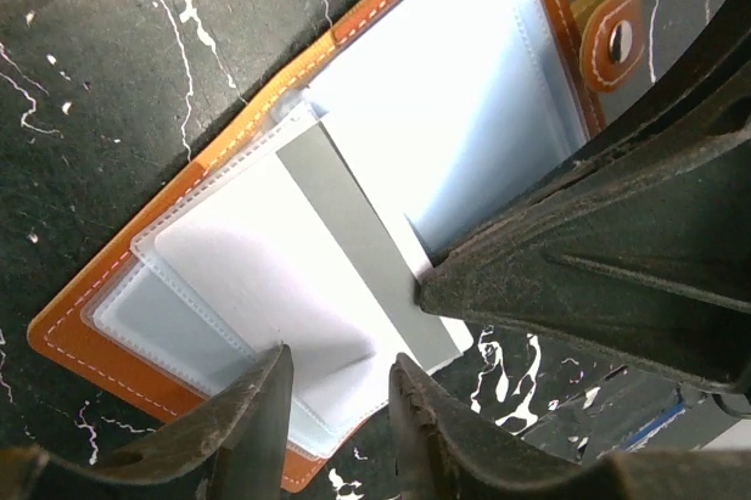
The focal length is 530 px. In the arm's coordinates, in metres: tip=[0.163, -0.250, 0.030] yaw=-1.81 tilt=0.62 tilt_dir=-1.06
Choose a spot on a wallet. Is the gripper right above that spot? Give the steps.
Wallet: pixel (437, 102)
Where the gripper would land: (328, 352)
Offset right in the image ≈ 0.032 m
Offset up in the image ≈ 0.067 m
Image right, in the arm's axes = (cos(yaw), sin(yaw)) = (cos(-1.81), sin(-1.81)) = (-0.237, -0.972)
Image up, in the arm's axes = (-sin(yaw), cos(yaw)) = (0.972, -0.237)
Move = offset right × image right + offset up × image up = 0.032 × (-0.237, -0.972) + 0.067 × (0.972, -0.237) = (0.058, -0.047) m
Goal = tip + move = (0.163, -0.250) + (0.058, -0.047) = (0.221, -0.297) m
Length of the move = √(0.058² + (-0.047)²) = 0.075 m
Lined up (within 0.02 m)? 0.075 ≥ 0.02, so no
